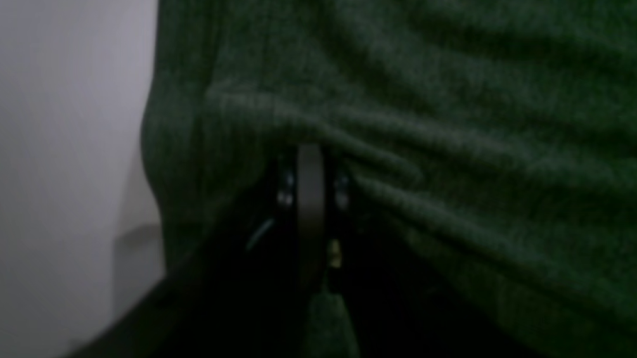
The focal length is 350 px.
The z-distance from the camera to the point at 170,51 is 14.2 centimeters.
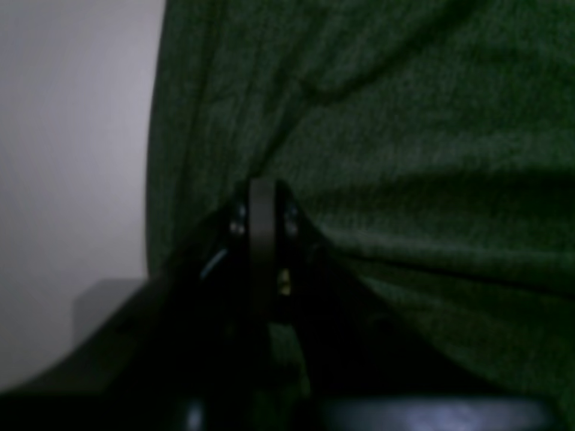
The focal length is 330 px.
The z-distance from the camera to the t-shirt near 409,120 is 15.3 centimeters.
